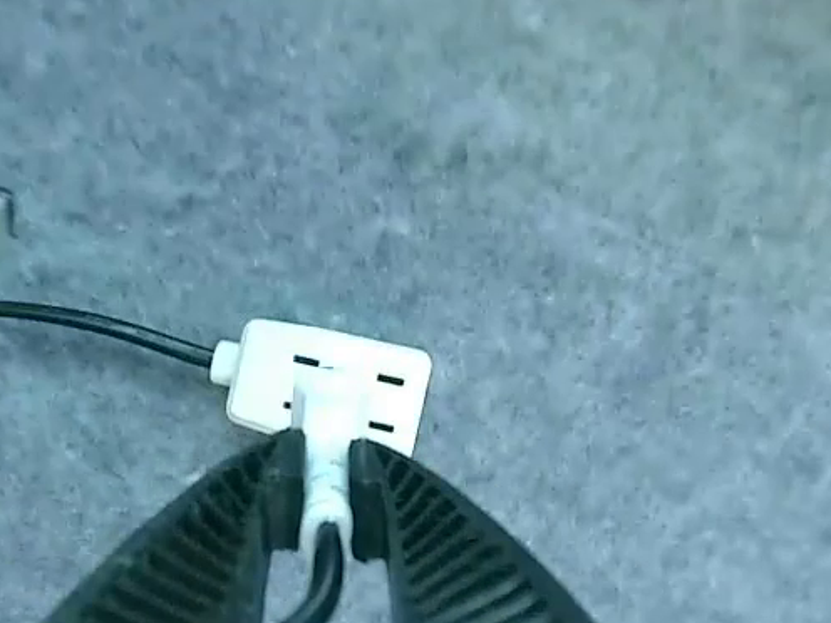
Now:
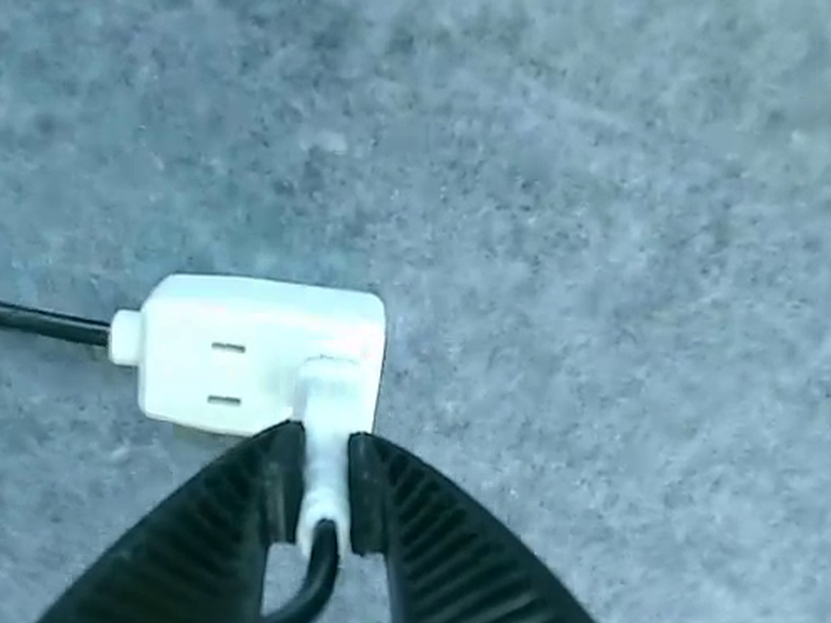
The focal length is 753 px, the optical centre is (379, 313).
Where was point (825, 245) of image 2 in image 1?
[786, 335]
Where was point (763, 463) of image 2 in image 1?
[750, 528]
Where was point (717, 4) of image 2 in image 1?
[690, 148]
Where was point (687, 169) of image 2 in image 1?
[673, 268]
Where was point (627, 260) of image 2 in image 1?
[625, 338]
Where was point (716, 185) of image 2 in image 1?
[695, 281]
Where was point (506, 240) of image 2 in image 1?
[529, 314]
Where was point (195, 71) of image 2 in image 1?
[303, 172]
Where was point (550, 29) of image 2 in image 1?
[567, 158]
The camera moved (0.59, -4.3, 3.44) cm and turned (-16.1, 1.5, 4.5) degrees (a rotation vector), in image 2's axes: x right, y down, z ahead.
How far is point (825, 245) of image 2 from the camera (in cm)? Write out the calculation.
Same point in image 1: (786, 335)
Lens distortion: small
Corrected for the turn = (786, 335) rotated by (16.1, -1.5, -4.5) degrees = (768, 88)
Parallax in y = 88 − 245 = -157 px
Pixels from centre = 88 − 313 = -225 px
Depth = (focal length × move down − pixels from centre × move ahead) ÷ parallax = (753 × (-4.3) − (-225) × 3.44) ÷ (-157) = (-3237.9 − (-774)) ÷ (-157) = -2463.9 ÷ (-157) = 15.7 cm
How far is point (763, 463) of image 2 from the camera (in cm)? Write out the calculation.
Same point in image 1: (750, 528)
Lens distortion: small
Corrected for the turn = (750, 528) rotated by (16.1, -1.5, -4.5) degrees = (721, 282)
Parallax in y = 282 − 463 = -181 px
Pixels from centre = 282 − 313 = -31 px
Depth = (focal length × move down − pixels from centre × move ahead) ÷ parallax = (753 × (-4.3) − (-31) × 3.44) ÷ (-181) = (-3237.9 − (-106.64)) ÷ (-181) = -3131.26 ÷ (-181) = 17.3 cm
